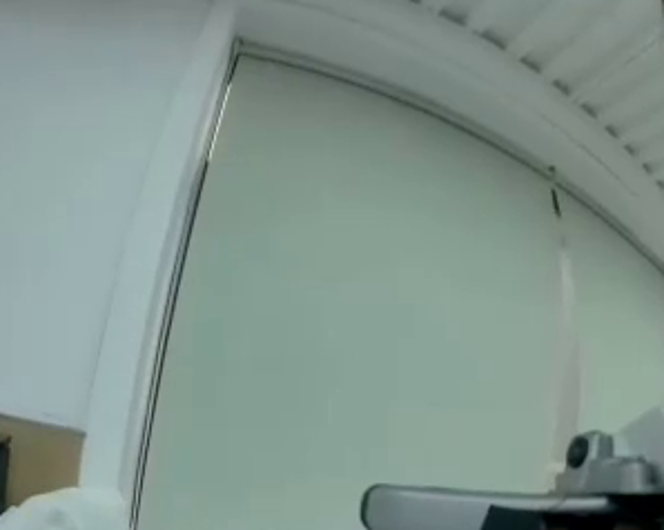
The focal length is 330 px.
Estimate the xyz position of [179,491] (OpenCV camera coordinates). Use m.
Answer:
(-0.386, 0.585, 0.681)

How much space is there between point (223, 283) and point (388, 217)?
2.194ft

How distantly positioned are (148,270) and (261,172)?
1.978ft

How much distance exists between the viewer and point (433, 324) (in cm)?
121.6

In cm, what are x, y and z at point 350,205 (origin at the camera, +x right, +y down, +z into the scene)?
(6.9, -21.0, 126.5)

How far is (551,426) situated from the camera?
132.3cm

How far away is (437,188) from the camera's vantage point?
1499 millimetres

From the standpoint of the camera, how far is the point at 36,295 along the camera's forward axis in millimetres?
600

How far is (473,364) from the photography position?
1233mm

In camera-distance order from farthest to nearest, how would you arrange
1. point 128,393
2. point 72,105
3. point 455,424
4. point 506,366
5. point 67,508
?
point 506,366, point 455,424, point 72,105, point 128,393, point 67,508

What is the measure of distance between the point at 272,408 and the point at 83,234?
690 mm

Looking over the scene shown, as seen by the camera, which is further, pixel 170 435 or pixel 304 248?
pixel 304 248

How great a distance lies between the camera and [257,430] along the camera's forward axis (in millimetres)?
833

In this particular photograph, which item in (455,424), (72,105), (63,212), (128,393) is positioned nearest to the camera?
(128,393)

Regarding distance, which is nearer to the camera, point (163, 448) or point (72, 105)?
point (163, 448)

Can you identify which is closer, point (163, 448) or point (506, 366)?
point (163, 448)

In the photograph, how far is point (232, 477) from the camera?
2.473 feet

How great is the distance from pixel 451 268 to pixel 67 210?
4.230 feet

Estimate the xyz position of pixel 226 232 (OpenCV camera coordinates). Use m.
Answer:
(-0.320, -0.109, 1.034)

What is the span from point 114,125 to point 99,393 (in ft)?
2.493

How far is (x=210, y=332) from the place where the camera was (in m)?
0.890

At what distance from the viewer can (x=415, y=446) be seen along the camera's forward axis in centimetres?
101.4

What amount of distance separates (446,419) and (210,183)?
112.5 centimetres
